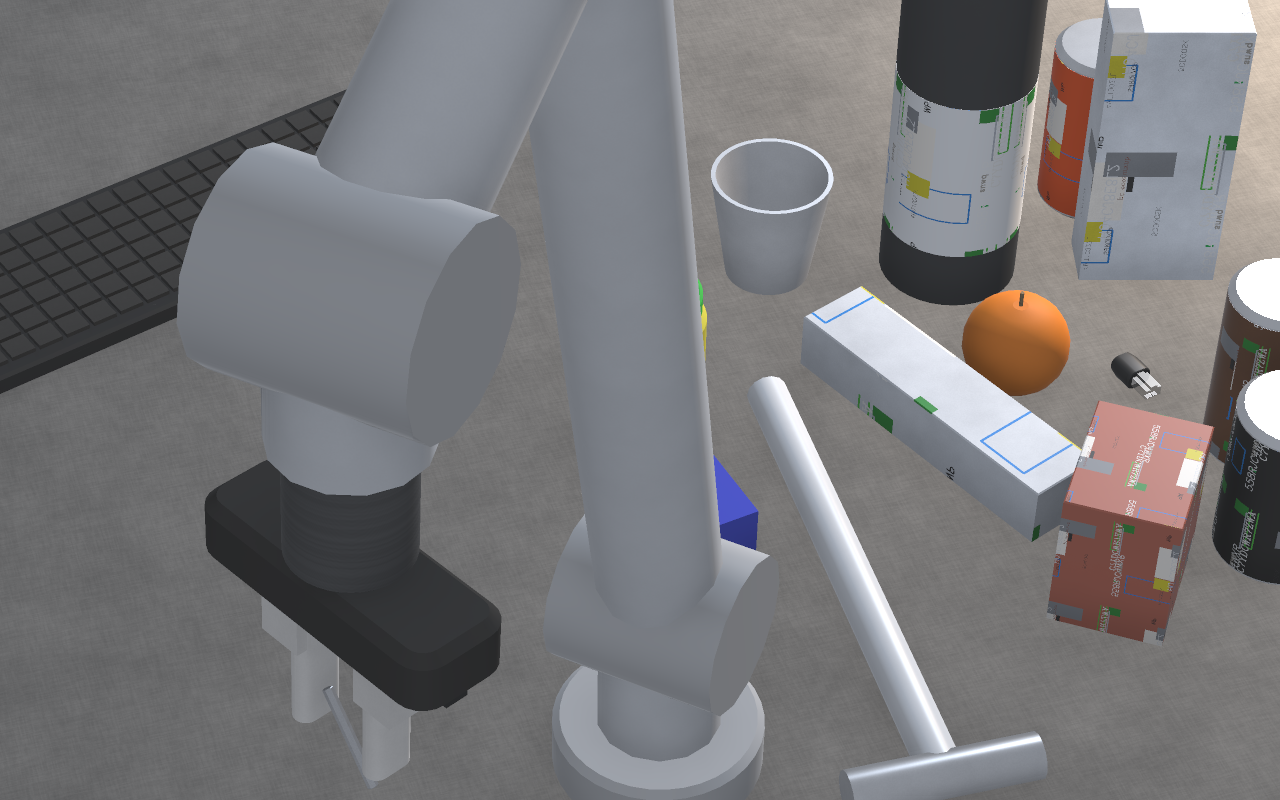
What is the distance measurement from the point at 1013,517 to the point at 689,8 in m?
0.560

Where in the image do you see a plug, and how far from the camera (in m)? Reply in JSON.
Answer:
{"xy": [1135, 375], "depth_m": 1.981}

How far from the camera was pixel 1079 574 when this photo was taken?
1.808 meters

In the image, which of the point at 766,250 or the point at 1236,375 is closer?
the point at 1236,375

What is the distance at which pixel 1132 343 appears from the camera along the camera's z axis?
202.1cm

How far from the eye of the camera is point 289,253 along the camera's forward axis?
1.141 metres

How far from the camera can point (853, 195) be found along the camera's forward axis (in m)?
2.128

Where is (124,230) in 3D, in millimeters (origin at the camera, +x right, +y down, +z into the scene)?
(-332, -109, 2059)

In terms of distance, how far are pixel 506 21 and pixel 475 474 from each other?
0.761 m

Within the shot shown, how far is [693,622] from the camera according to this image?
63.94 inches

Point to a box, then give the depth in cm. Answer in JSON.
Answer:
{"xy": [1161, 138], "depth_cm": 199.0}

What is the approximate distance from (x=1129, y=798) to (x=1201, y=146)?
0.462m

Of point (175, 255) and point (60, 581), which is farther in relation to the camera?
point (175, 255)

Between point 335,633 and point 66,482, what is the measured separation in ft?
2.294

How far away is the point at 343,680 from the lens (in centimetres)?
179.3

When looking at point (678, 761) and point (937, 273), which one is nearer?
point (678, 761)

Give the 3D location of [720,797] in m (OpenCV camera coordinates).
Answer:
(0.043, 0.212, 1.705)

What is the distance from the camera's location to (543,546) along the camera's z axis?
6.152 feet

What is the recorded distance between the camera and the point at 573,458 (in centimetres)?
193.2
